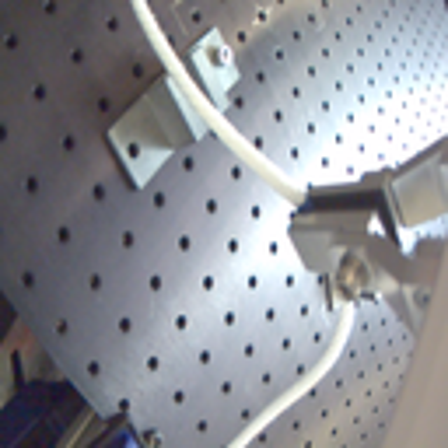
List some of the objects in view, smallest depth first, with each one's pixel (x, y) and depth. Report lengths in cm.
1. silver metal bracket: [162, 120]; 19.1 cm
2. dark blue object: [36, 414]; 53.3 cm

